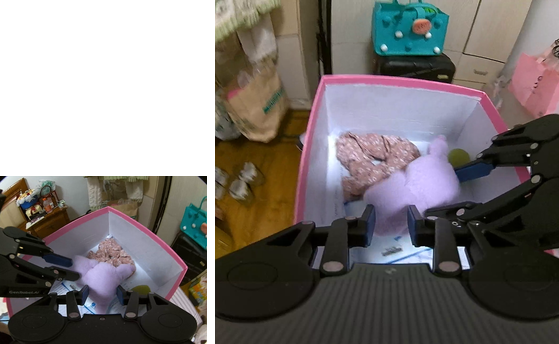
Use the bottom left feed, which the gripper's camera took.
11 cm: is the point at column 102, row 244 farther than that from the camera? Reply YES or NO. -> YES
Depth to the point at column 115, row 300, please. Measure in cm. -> Depth: 20.1 cm.
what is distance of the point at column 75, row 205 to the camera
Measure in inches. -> Approximately 44.5 in.
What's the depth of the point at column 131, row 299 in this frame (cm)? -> 8.2 cm or so.
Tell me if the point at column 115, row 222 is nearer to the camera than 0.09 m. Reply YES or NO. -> NO
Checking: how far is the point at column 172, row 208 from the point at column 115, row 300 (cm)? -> My estimate is 85.1 cm.
